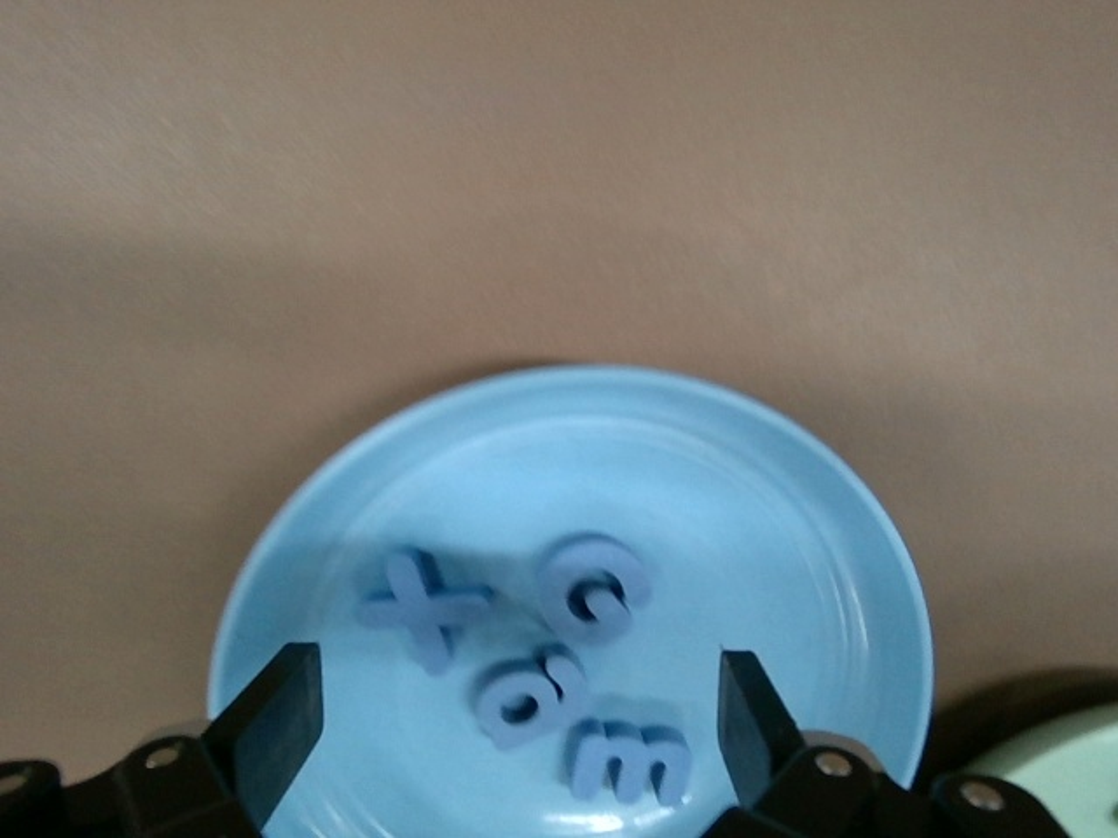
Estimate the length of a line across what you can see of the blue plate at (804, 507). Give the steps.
True span ≈ 18.2 cm
Edges: (229, 602), (924, 602)
Span in the image = 924 - 229 = 695 px
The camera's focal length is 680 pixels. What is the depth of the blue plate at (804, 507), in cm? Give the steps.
Depth = focal length * true span / span in the image = 680 * 18.2 / 695 = 17.8 cm
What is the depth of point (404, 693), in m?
0.201
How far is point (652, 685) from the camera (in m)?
0.207
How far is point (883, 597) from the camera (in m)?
0.190
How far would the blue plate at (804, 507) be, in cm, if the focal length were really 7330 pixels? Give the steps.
Depth = focal length * true span / span in the image = 7330 * 18.2 / 695 = 192.0 cm
